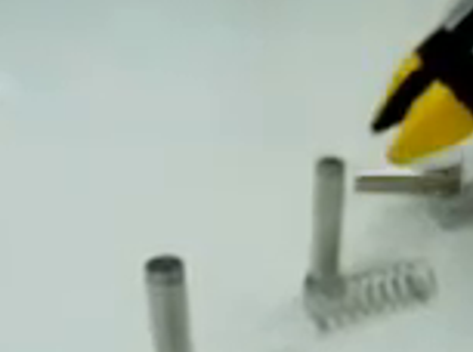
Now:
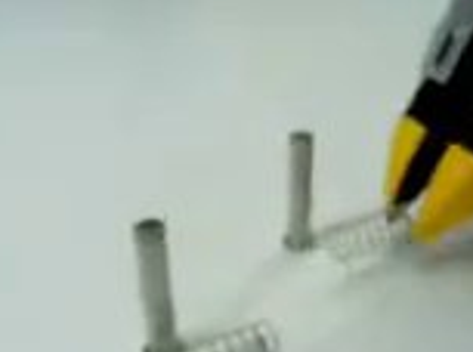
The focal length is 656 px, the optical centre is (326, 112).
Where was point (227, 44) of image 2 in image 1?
[354, 33]
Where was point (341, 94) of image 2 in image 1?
hidden
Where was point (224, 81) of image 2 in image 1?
[354, 67]
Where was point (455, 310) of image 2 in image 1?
out of view
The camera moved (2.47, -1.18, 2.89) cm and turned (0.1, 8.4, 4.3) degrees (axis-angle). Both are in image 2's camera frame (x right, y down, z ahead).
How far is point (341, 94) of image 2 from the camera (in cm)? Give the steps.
Same point in image 1: hidden, so can't triangulate
Estimated depth ≈ 54.7 cm
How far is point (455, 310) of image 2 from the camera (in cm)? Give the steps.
Same point in image 1: out of view, so can't triangulate
Estimated depth ≈ 27.1 cm
